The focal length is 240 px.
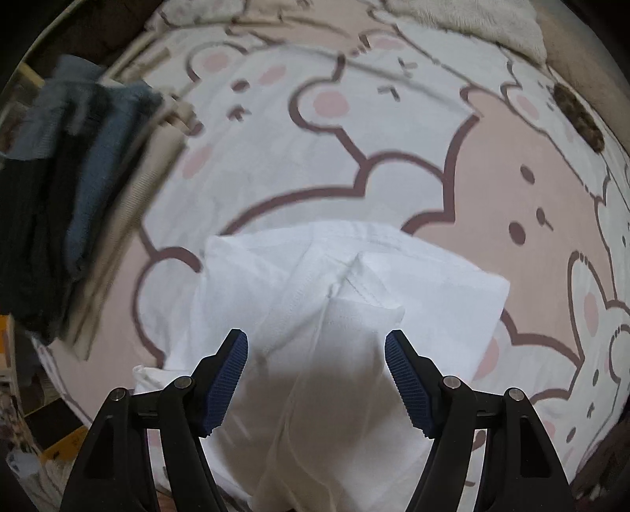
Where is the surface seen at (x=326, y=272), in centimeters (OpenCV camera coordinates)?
(0.7, 0.1, 19.1)

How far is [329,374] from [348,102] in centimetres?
26.8

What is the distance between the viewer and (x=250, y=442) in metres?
0.17

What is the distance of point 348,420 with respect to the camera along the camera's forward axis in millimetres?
159

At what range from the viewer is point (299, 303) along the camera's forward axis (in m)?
0.19

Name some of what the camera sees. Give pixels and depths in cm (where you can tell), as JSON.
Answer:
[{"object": "white garment", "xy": [354, 284], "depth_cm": 18.4}, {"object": "fluffy pillow", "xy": [472, 19]}]

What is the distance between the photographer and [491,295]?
17.4 cm

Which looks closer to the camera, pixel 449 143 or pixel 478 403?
pixel 478 403

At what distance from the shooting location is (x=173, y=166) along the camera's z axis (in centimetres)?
22.3

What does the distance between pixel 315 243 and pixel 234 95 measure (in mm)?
229

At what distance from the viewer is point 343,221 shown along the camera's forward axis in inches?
7.74

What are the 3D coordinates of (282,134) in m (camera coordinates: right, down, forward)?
(-0.036, -0.140, 0.219)

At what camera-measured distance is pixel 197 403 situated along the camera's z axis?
2.60 inches

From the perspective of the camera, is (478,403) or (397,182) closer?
(478,403)

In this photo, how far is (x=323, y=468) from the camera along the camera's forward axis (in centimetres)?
15.2

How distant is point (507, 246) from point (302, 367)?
0.711ft

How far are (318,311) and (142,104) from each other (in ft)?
0.82
